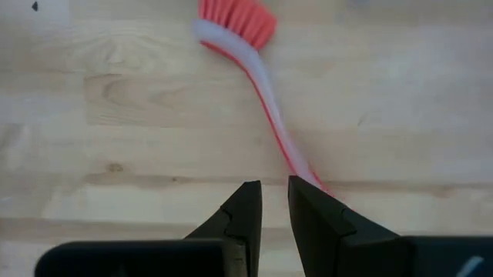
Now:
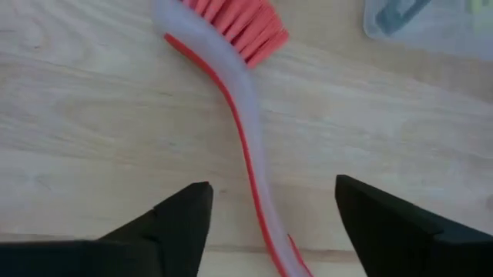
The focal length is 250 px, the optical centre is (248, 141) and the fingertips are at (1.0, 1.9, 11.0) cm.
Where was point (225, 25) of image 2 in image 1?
[232, 26]
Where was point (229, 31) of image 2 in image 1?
[237, 28]
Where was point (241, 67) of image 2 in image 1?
[249, 50]
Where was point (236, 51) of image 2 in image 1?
[244, 40]
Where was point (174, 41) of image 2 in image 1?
[207, 44]
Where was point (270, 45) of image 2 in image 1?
[265, 30]
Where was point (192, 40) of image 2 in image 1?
[217, 41]
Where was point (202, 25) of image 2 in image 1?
[220, 29]
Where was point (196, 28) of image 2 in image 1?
[217, 32]
